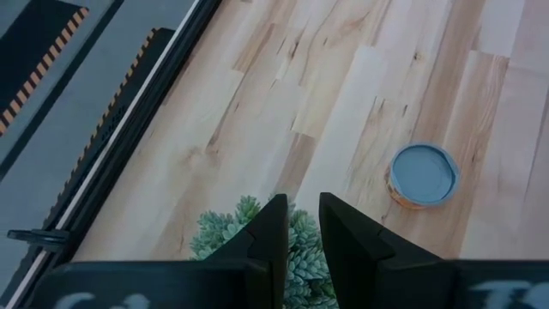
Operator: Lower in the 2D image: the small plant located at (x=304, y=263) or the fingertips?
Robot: the small plant located at (x=304, y=263)
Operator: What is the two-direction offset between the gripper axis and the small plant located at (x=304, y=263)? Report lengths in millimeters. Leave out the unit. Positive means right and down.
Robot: [8, 76]
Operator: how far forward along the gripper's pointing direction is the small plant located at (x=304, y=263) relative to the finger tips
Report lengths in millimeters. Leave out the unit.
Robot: 56
